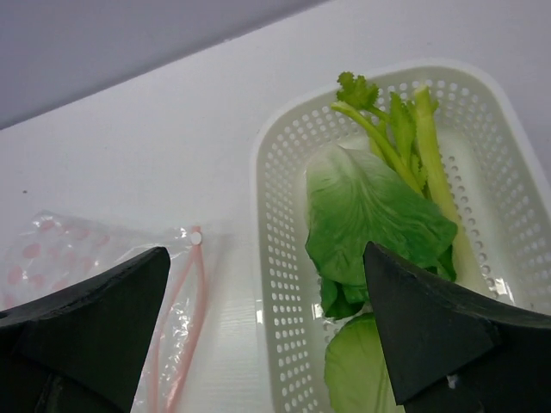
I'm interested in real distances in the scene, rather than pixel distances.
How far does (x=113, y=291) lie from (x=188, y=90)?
515 mm

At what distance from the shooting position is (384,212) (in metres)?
0.28

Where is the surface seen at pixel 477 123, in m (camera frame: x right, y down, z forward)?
(0.190, -0.081, 0.320)

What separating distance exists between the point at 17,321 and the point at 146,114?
0.56 meters

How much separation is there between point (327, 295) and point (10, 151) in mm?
752

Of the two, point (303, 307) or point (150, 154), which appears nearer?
point (303, 307)

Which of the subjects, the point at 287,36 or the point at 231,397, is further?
the point at 287,36

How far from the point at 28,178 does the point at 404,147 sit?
2.218 feet

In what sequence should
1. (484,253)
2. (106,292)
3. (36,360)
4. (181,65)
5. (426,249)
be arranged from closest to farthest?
(36,360)
(106,292)
(426,249)
(484,253)
(181,65)

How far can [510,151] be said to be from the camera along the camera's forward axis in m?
0.28

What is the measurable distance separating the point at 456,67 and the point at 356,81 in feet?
0.29

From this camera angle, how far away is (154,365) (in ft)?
1.34

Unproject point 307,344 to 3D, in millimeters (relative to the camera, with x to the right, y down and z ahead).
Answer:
(30, 133, 332)

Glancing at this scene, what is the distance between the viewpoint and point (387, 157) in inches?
13.81

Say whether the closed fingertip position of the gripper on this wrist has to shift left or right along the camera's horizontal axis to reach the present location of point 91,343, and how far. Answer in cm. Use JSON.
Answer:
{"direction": "left", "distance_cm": 4.3}

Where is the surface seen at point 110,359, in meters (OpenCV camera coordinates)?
(-0.048, 0.044, 0.098)

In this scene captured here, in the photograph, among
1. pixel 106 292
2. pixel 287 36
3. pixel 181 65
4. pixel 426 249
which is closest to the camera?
pixel 106 292

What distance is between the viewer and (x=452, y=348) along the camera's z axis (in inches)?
2.97

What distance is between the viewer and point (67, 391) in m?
0.08

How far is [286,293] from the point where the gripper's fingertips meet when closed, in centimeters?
19.2

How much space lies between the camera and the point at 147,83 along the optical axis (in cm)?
60.4

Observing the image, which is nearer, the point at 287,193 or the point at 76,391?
the point at 76,391

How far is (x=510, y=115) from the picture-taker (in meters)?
0.27

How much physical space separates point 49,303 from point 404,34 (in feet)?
1.59

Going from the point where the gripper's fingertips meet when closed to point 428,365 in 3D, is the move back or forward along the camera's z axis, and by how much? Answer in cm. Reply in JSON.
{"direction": "back", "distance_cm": 6.2}

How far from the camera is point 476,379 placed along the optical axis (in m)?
0.07

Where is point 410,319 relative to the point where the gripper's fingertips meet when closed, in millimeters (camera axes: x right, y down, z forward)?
(44, 13, -50)
